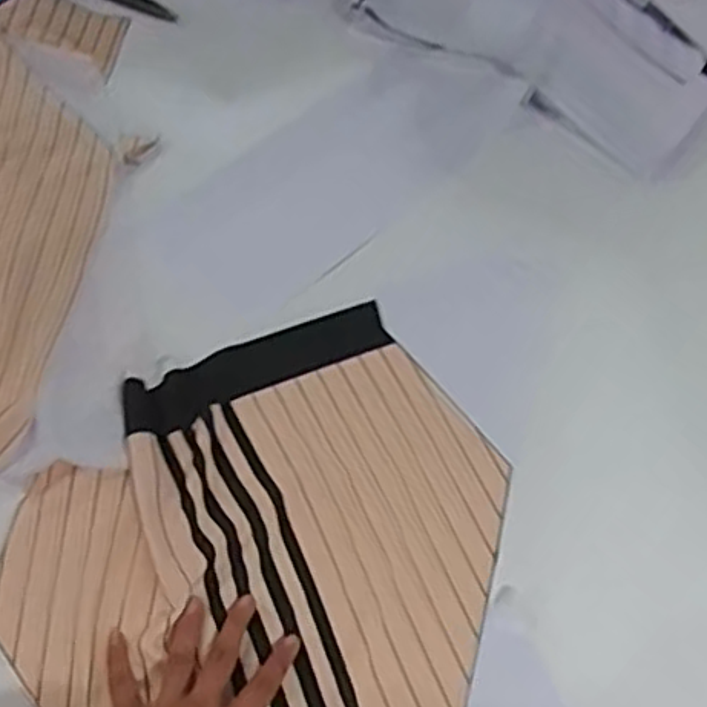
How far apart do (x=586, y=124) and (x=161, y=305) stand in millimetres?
514

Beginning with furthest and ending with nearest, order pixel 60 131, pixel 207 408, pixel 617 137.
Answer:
pixel 617 137 > pixel 60 131 > pixel 207 408

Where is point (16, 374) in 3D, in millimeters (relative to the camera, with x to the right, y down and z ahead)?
(-263, 17, 685)

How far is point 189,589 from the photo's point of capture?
608mm

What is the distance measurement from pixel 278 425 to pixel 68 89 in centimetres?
44.6

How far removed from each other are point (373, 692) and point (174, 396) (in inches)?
10.80

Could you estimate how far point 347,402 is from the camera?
72.4 cm

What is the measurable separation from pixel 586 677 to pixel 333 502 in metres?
0.220

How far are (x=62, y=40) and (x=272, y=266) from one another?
387mm

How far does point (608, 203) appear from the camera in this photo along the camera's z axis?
89.7 cm

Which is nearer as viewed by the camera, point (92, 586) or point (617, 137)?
point (92, 586)

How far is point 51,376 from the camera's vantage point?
687 millimetres

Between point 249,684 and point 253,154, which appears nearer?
point 249,684

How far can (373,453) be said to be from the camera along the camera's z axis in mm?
700

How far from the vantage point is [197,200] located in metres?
0.822

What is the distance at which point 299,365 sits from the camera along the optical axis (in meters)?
0.734

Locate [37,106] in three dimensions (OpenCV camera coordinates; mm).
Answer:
(-307, -239, 867)

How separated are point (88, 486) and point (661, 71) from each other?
73.4cm

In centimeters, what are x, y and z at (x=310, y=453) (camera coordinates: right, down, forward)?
(-3.4, 7.9, 69.2)

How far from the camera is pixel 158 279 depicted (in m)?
0.753

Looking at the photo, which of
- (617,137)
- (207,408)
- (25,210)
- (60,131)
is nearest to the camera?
(207,408)

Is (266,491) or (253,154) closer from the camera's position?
(266,491)

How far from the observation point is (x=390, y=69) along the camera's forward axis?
0.980m
